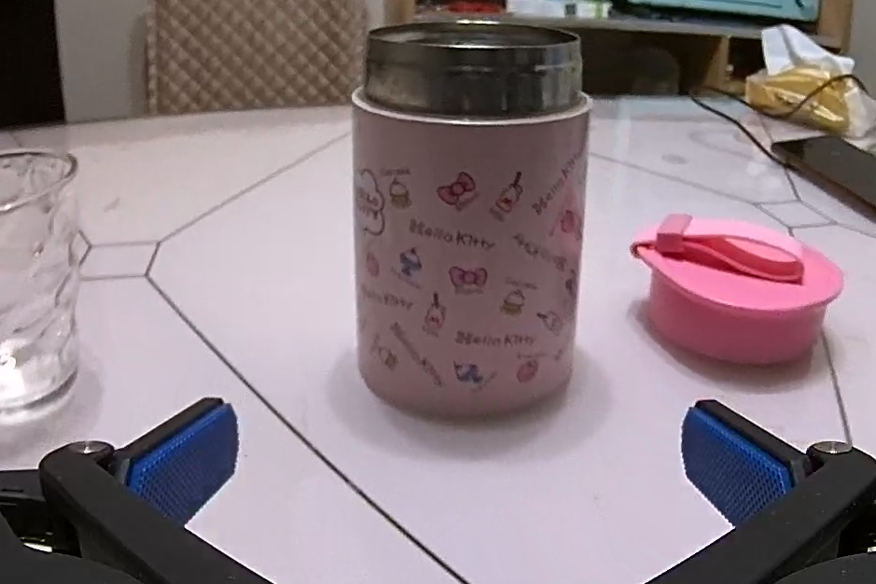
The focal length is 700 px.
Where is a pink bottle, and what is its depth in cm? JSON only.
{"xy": [470, 236], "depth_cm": 22.0}
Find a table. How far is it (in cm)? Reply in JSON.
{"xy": [232, 199], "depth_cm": 45.3}
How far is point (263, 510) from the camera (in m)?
0.200
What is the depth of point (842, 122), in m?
0.651
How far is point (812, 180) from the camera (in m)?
0.513
